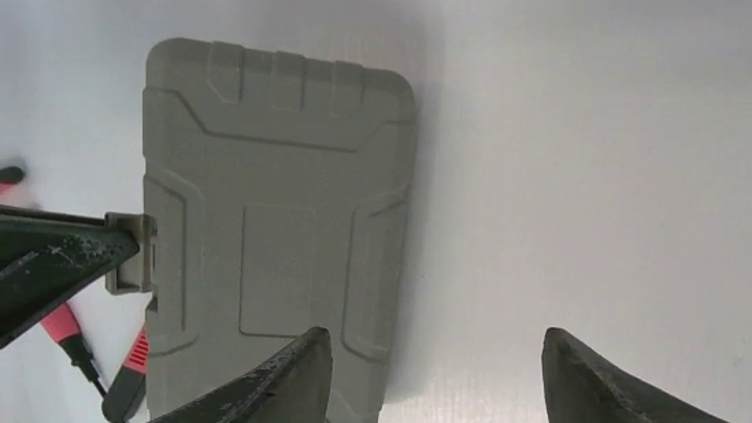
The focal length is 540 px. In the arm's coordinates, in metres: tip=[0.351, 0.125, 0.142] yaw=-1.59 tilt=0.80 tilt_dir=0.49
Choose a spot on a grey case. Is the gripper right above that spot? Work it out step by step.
Grey case: at (278, 154)
Spot straight below the gripper: (556, 259)
Offset right in the image ~ -0.119 m
Offset up in the image ~ 0.051 m
Image right, in the arm's axes = (cos(yaw), sin(yaw)) = (cos(-1.59), sin(-1.59)) = (-0.019, -1.000)
Image up, in the arm's axes = (-sin(yaw), cos(yaw)) = (1.000, -0.019)
Move = offset right * image right + offset up * image up = -0.119 * (-0.019, -1.000) + 0.051 * (1.000, -0.019) = (0.053, 0.118) m
Goal = tip + move = (0.351, 0.125) + (0.053, 0.118) = (0.404, 0.243) m
Distance to move = sqrt(0.053**2 + 0.118**2) = 0.129 m
Lined up (within 0.02 m)? 0.129 >= 0.02, so no
